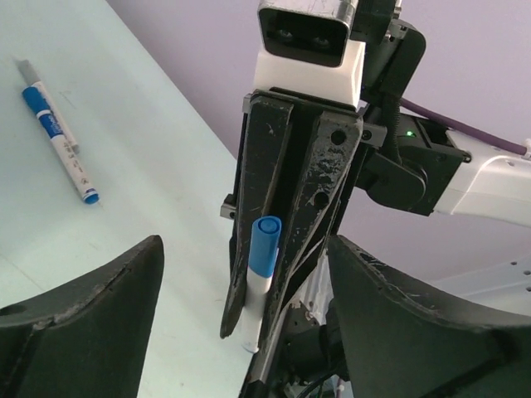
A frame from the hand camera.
Are my fingertips within 7 inches of the white pen at pixel 27,70? (yes/no) -> no
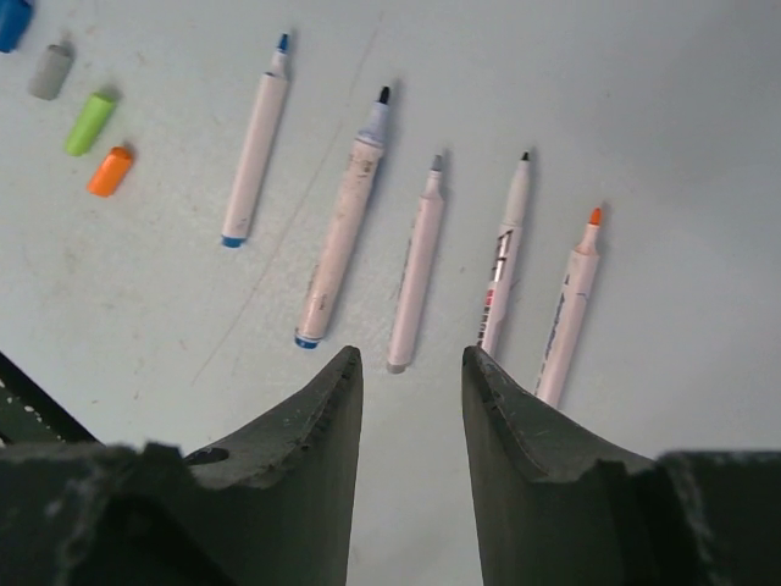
Are my fingertips within 10 inches of the white orange-capped pen at pixel 582,263? (yes/no) -> yes
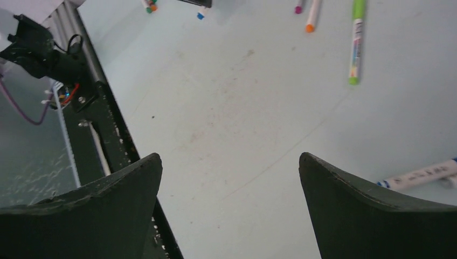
Are my fingertips within 30 inches of the pen at pixel 357,26? (yes/no) -> yes
